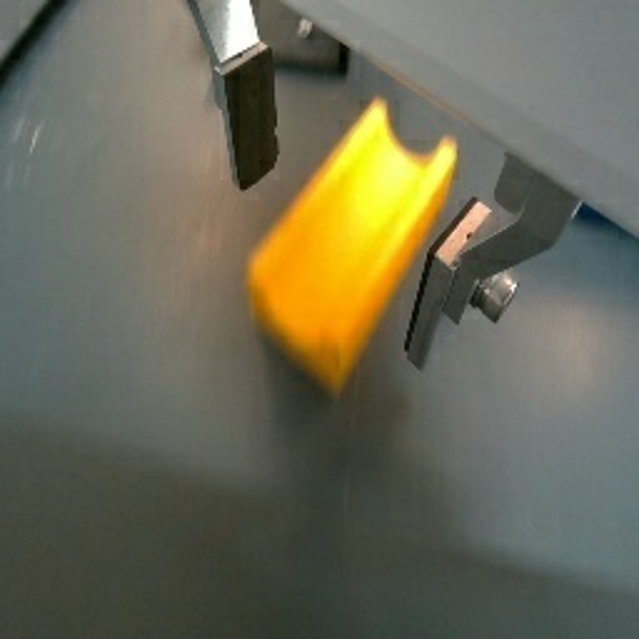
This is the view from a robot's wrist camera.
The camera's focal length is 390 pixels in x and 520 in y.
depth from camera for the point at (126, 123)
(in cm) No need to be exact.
24 cm.
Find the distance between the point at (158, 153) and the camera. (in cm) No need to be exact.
23 cm.
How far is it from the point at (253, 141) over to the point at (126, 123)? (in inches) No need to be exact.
5 in.
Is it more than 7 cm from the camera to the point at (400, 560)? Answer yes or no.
Yes.
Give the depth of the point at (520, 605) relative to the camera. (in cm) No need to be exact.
13 cm.
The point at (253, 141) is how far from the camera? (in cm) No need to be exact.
15 cm.
